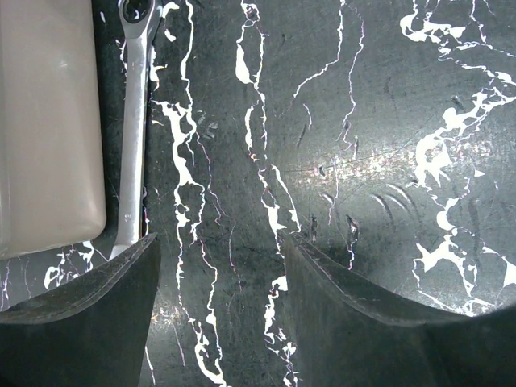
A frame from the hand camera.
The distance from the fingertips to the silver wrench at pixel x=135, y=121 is fourteen centimetres.
